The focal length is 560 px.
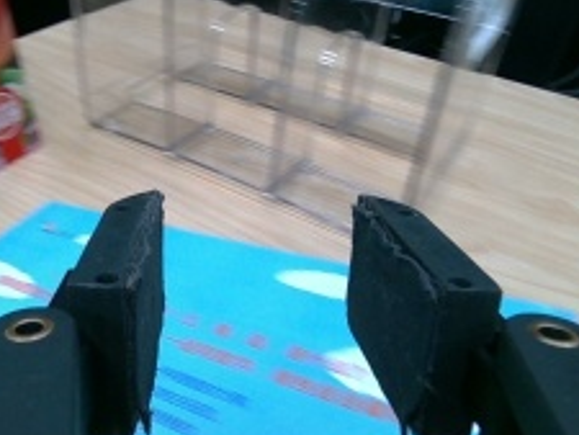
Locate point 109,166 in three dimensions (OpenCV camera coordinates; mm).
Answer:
(-122, -35, 366)

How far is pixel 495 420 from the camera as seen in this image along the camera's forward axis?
74mm

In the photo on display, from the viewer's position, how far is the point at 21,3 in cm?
113.5

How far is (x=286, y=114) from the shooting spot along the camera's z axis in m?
0.32

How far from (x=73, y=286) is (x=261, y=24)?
14.94 inches

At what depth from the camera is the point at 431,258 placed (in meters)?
0.08

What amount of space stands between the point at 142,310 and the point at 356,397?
120 millimetres

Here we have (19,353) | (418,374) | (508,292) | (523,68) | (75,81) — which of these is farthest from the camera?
(523,68)

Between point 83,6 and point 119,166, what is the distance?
0.351 ft

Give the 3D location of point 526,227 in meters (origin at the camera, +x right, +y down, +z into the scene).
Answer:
(0.139, 0.006, 0.355)

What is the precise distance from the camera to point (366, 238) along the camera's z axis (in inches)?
3.92

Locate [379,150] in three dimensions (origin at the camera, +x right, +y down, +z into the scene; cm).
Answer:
(6.2, -4.7, 40.8)

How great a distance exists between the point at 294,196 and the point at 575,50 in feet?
5.22

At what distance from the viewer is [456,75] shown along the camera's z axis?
273mm

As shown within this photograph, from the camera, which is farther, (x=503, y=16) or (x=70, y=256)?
(x=503, y=16)

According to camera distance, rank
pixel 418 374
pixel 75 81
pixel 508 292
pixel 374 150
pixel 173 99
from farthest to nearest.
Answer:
pixel 75 81
pixel 374 150
pixel 173 99
pixel 508 292
pixel 418 374

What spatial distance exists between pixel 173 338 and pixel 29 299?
7.9cm

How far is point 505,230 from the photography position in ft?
1.15

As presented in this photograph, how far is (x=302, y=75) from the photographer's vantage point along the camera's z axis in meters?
0.32

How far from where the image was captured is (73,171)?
35.9 centimetres

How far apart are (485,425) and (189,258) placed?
19.2 centimetres

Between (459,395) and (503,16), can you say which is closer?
(459,395)

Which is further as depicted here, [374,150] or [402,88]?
[402,88]
